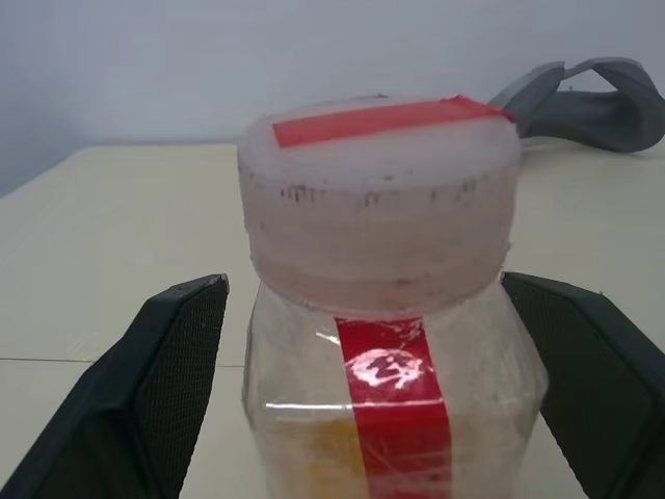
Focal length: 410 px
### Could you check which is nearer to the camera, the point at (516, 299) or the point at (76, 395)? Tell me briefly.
The point at (76, 395), I think.

